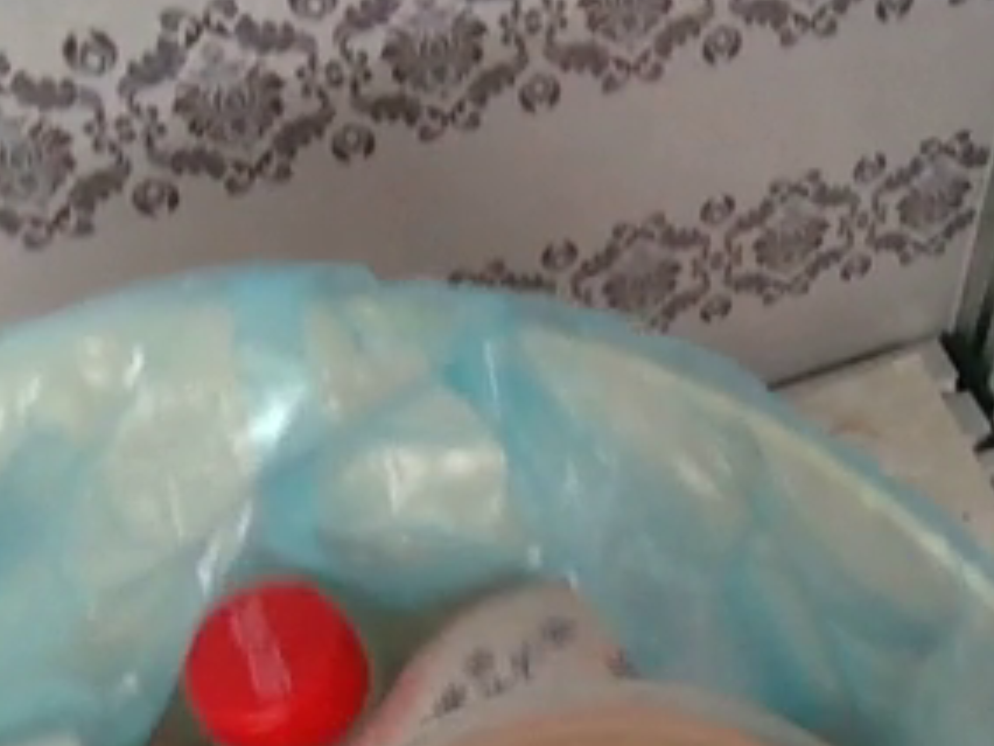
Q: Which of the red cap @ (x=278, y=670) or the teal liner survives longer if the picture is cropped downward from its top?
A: the red cap
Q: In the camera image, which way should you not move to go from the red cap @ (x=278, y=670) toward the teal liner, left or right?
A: left
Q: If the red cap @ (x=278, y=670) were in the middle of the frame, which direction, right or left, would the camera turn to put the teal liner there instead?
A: right
